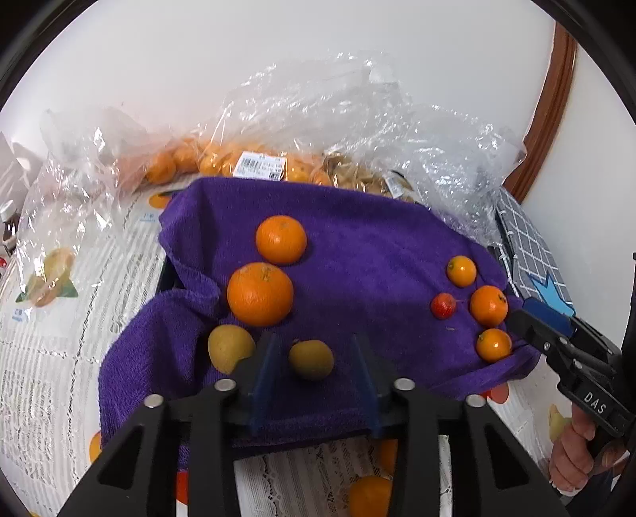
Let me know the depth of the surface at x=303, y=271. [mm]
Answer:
I'd say 194 millimetres.
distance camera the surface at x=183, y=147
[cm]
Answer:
Roughly 25.5 centimetres from the viewpoint.
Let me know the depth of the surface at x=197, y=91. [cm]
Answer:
25.1 centimetres from the camera.
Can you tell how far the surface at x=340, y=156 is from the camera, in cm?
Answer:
I'd estimate 30.1 centimetres.
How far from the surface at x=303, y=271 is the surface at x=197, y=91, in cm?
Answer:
About 31.7 centimetres apart.
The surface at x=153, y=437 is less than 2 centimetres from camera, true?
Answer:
no
